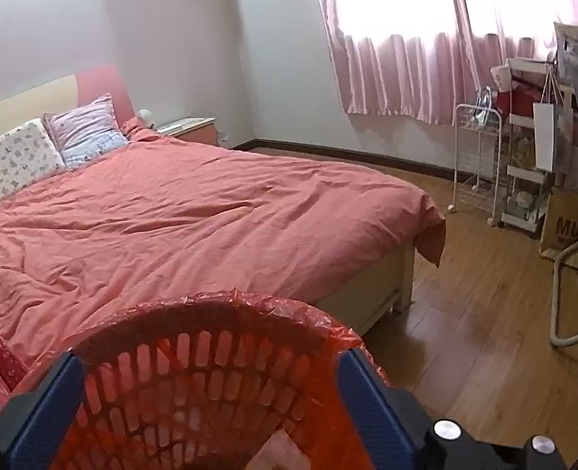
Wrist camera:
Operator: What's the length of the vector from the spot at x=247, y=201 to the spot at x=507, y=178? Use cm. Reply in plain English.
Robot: Straight line: 137 cm.
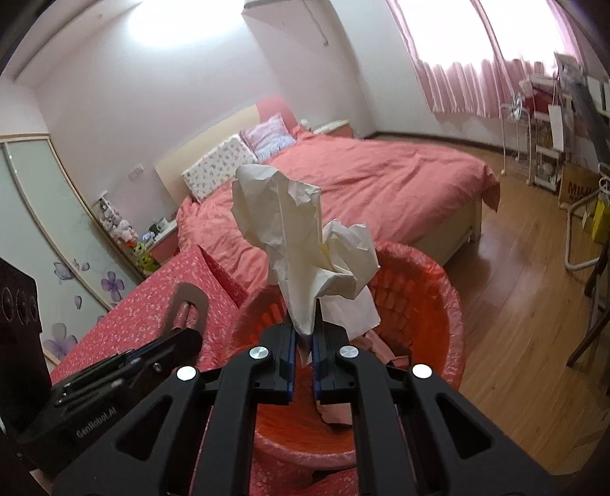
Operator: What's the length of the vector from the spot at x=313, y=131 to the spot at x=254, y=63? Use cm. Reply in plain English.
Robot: Straight line: 102 cm.
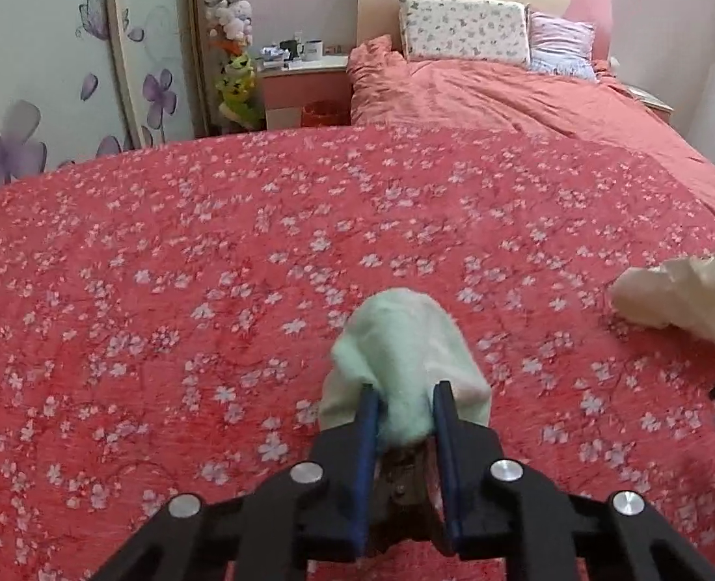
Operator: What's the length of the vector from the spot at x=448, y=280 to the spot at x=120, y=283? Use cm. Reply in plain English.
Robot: Straight line: 21 cm.
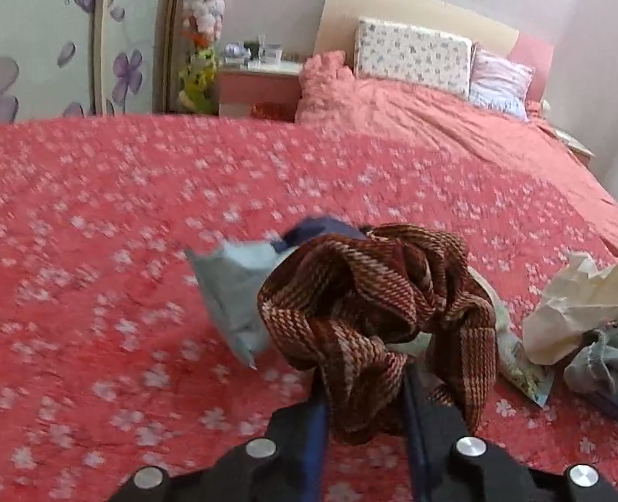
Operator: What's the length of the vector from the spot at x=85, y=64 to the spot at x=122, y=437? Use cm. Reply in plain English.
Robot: Straight line: 153 cm.
